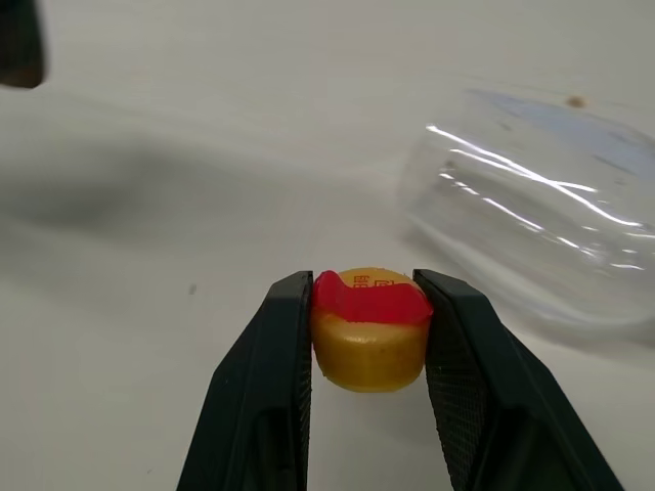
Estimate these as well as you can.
<question>Is point (404, 357) nearer to the camera than point (508, 265), or the other way round?
A) point (404, 357)
B) point (508, 265)</question>
<answer>A</answer>
<question>Say the depth of the yellow-and-red cap located at (368, 327).
A) 8 cm
B) 5 cm</question>
<answer>A</answer>
<question>Quick check: how far is point (404, 357) from the yellow-and-red cap located at (368, 327)? I need it in centimetres. No need to be exact.</question>
<answer>1 cm</answer>
<question>Let me know the depth of point (281, 340).
A) 7 cm
B) 4 cm</question>
<answer>A</answer>
<question>Is point (366, 357) less than 10 cm out from the lens?
A) No
B) Yes</question>
<answer>B</answer>
<question>Depth reading at point (526, 376)?
A) 3 cm
B) 2 cm
C) 6 cm</question>
<answer>C</answer>
